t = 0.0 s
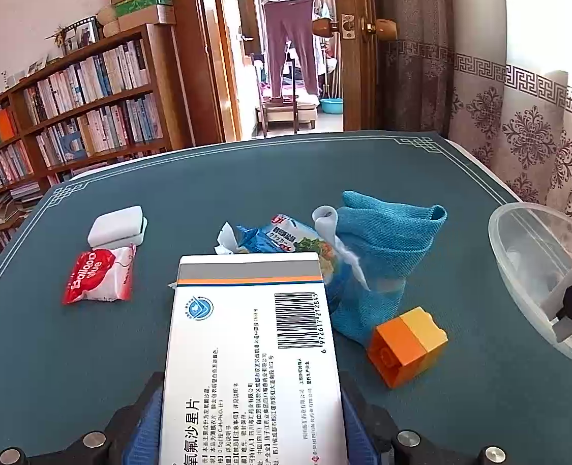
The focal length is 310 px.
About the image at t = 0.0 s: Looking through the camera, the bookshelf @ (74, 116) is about 1147 millimeters away.
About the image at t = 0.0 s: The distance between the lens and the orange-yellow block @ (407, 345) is 166 millimeters.
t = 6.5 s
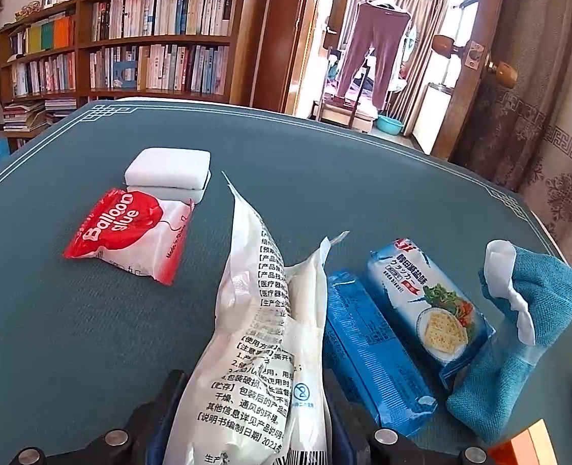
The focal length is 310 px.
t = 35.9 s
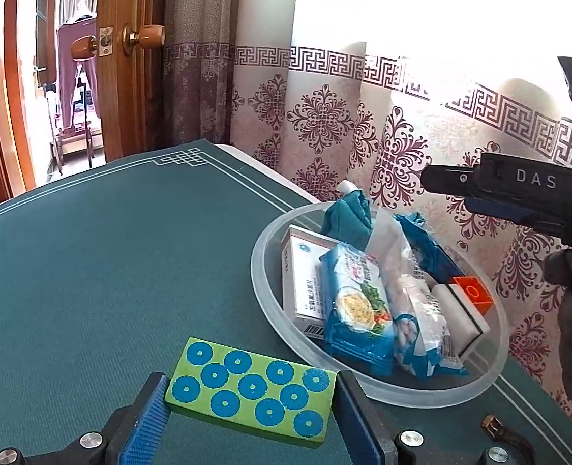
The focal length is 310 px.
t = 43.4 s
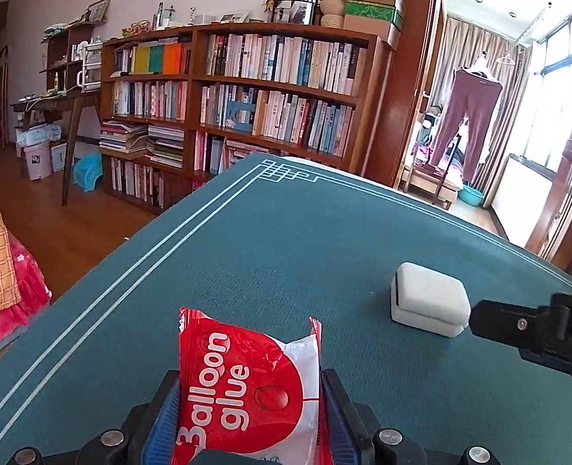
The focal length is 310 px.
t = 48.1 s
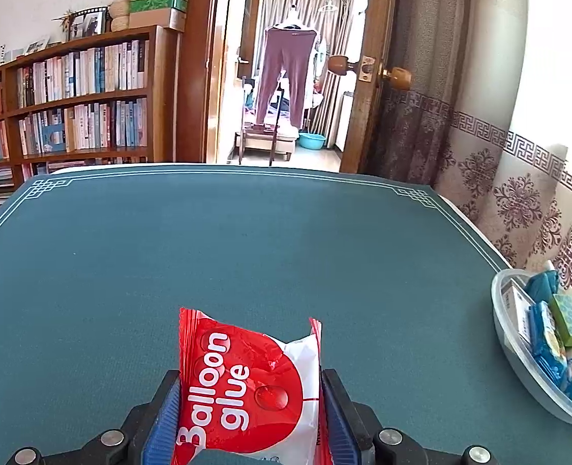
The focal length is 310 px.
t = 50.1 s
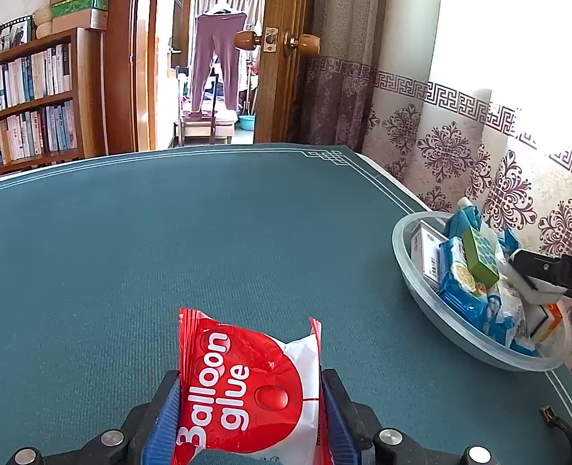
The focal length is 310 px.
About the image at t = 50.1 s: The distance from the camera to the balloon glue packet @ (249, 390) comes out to 95 millimeters.
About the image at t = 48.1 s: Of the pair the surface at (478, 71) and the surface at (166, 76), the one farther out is the surface at (166, 76).
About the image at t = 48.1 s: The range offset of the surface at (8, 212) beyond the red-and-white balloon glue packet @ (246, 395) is 239 millimeters.
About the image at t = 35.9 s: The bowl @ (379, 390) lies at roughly 150 millimeters from the camera.
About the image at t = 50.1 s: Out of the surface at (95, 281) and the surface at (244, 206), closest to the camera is the surface at (95, 281).
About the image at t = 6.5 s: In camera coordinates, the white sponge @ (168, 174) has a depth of 218 millimeters.
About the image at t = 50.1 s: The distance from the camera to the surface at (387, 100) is 755 millimeters.
